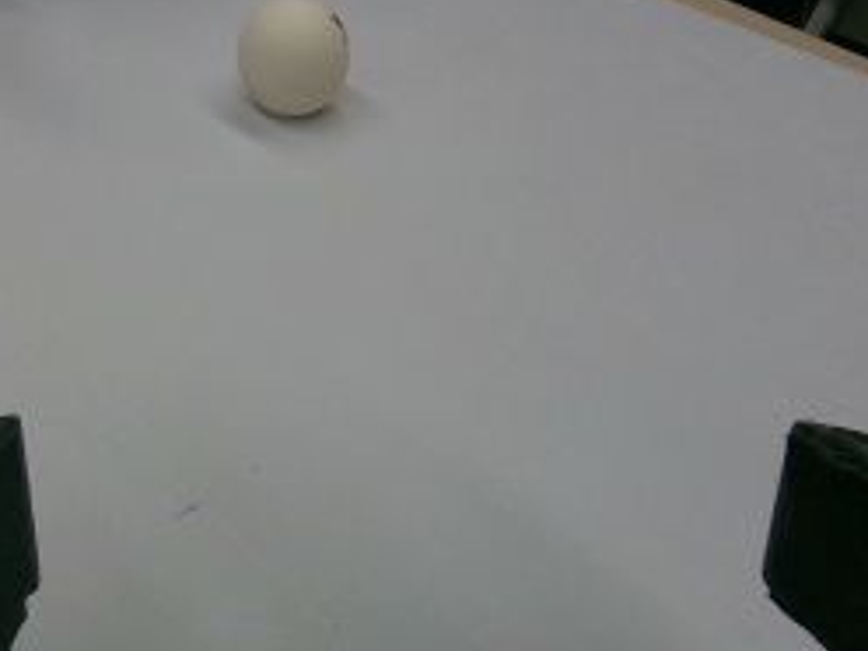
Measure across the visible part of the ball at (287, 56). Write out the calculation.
Actual size ≈ 3.7 cm
Edge pixels: (239, 56), (348, 56)
Size in the image = 348 − 239 = 109 px
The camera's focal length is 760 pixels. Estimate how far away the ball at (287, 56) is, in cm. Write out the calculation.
Depth = focal length × actual size ÷ size in the image = 760 × 3.7 ÷ 109 = 25.8 cm
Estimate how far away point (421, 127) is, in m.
0.285
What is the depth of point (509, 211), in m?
0.258
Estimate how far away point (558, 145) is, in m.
0.289
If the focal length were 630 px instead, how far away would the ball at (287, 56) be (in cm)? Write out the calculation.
Depth = focal length × actual size ÷ size in the image = 630 × 3.7 ÷ 109 = 21.4 cm
